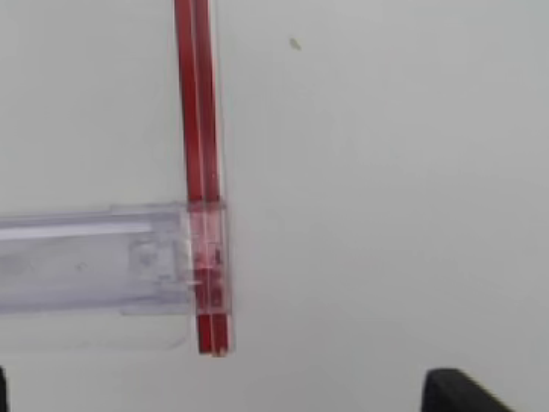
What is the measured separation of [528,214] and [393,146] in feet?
0.17

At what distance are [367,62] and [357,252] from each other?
6.1 centimetres

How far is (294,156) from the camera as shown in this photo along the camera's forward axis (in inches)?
9.14

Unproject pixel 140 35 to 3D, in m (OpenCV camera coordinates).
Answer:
(-0.039, -0.050, 0.215)

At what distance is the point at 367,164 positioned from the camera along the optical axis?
9.26 inches

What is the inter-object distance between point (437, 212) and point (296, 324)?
0.06 metres

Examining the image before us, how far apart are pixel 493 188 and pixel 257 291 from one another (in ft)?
0.27

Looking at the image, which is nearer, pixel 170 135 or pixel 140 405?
pixel 170 135

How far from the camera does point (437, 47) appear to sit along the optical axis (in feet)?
0.74

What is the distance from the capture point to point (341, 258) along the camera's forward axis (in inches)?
9.64

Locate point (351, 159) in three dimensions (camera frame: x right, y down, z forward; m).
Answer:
(0.024, -0.014, 0.234)

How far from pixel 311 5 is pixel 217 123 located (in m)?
0.04

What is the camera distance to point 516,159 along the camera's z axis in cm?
24.0

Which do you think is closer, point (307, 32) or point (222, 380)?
point (307, 32)

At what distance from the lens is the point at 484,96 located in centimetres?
23.2

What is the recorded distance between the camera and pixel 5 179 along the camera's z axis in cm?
22.5

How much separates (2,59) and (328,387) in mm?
152

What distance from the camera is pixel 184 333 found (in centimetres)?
24.8

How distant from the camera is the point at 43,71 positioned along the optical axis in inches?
8.49

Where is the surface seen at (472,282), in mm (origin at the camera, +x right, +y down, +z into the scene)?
(65, 26, 252)
